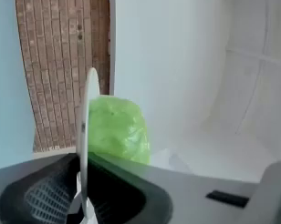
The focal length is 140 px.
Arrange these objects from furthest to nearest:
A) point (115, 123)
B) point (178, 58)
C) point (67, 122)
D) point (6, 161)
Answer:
point (178, 58)
point (67, 122)
point (6, 161)
point (115, 123)

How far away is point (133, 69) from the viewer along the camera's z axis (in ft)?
3.37

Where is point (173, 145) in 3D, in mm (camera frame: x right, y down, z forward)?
(405, 395, 1766)

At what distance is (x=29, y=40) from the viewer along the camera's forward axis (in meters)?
0.60

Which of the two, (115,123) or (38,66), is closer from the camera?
(115,123)

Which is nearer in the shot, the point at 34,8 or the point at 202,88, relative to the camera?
the point at 34,8

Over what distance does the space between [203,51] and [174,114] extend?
0.71 m

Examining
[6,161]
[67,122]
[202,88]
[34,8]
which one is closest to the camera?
[6,161]

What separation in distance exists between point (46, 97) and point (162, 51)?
998 mm

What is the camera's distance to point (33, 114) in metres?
0.85

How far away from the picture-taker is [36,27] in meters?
0.59

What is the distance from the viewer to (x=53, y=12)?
1.987 ft

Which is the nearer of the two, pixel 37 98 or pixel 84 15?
pixel 84 15

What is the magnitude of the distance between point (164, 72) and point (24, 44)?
1.13 metres

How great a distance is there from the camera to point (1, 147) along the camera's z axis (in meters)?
0.32

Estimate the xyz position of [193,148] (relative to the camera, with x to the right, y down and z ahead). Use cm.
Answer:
(65.3, 44.3, 177.5)

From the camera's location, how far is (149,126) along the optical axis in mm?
1487

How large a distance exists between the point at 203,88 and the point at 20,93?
1822 mm

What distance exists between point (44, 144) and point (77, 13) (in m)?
1.18

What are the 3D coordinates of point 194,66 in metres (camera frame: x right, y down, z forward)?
(0.563, -0.435, 1.409)

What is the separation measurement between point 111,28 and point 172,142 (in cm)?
145.4

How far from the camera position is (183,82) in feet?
4.69

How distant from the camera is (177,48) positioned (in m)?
1.17
